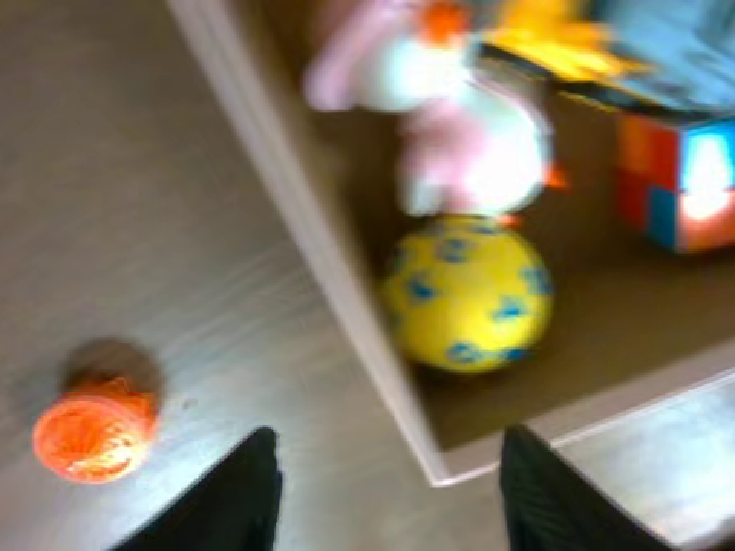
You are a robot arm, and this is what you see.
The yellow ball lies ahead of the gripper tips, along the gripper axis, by 9.1 cm.
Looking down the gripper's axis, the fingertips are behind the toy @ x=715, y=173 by 11.7 cm.
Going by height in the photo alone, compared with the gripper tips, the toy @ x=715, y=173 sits higher.
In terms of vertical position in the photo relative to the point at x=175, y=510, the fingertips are further up.
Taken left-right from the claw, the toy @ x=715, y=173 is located 12.4 cm to the right.
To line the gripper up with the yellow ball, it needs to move 2.6 cm to the right.
